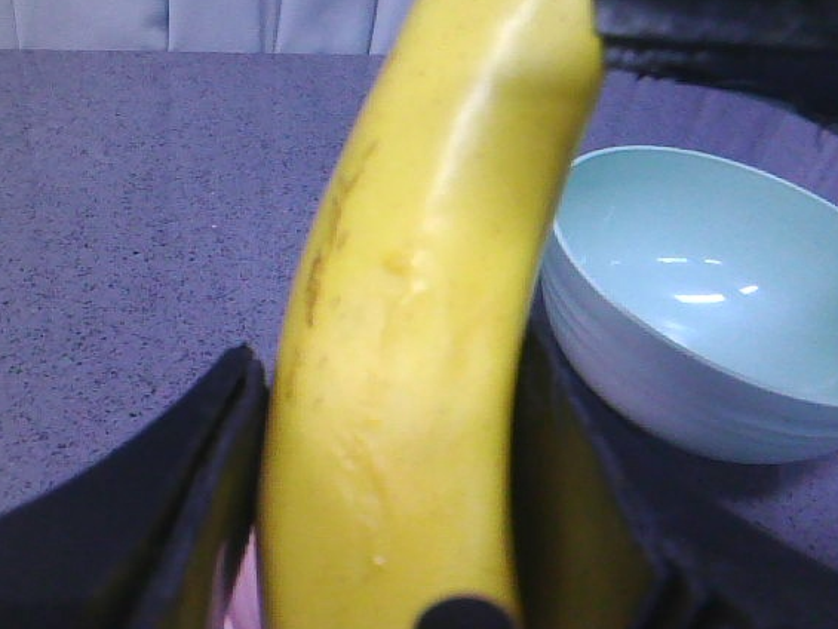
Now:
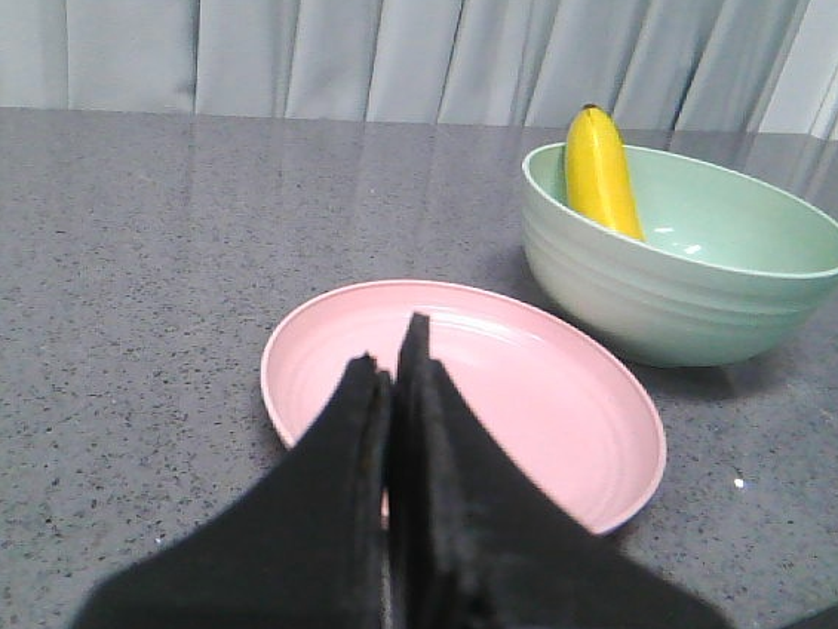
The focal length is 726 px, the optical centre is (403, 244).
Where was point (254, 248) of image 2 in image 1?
[224, 268]
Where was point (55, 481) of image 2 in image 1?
out of view
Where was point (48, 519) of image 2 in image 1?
out of view
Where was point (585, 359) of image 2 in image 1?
hidden
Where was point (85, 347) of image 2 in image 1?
[6, 445]
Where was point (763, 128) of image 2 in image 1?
hidden
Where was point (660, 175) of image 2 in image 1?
[714, 186]
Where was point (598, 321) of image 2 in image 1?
[626, 411]
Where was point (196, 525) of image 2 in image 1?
out of view
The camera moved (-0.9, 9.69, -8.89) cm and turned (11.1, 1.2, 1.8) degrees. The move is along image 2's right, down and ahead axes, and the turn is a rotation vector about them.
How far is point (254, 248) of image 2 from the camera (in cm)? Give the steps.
Same point in image 1: (224, 268)
Lens distortion: small
With the camera's turn undone = (224, 268) rotated by (-11.1, -1.2, -1.8) degrees = (206, 418)
Shift in y = 418 - 248 = 170 px
Pixels from centre = 418 - 244 = 174 px
Depth = (focal length * move down - pixels from centre * move ahead) / shift = (726 * 9.69 - 174 * (-8.89)) / 170 = (7034.94 - (-1546.86)) / 170 = 8581.8 / 170 = 50.5 cm
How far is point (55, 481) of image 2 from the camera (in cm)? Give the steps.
Same point in image 1: out of view, so can't triangulate
Depth by eye ~ 29.6 cm
